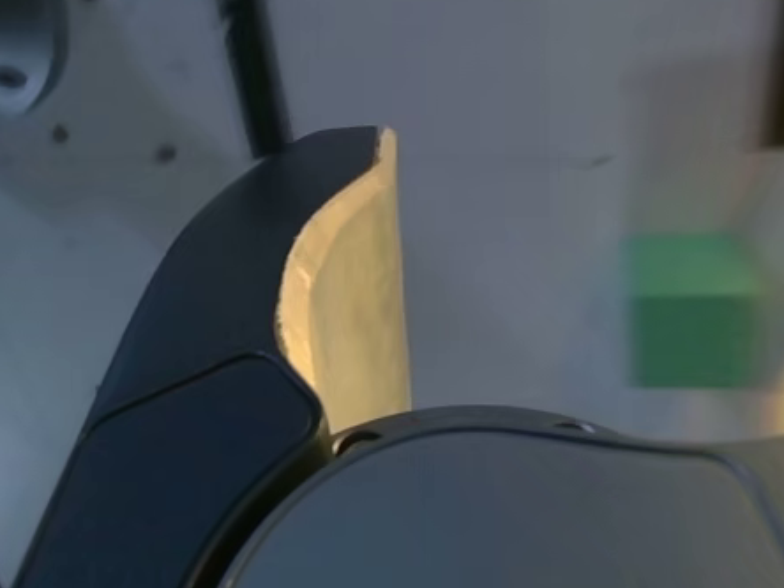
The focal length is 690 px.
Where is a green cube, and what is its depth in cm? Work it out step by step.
Position in the image: (693, 283)
Edge pixels: (693, 235), (693, 387)
Apparent span = 387 - 235 = 152 px
Actual span ≈ 5.6 cm
Depth = focal length · actual span / apparent span = 690 · 5.6 / 152 = 25.4 cm
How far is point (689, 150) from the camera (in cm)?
24.1
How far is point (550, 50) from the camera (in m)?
0.236
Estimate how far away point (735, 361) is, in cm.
24.5
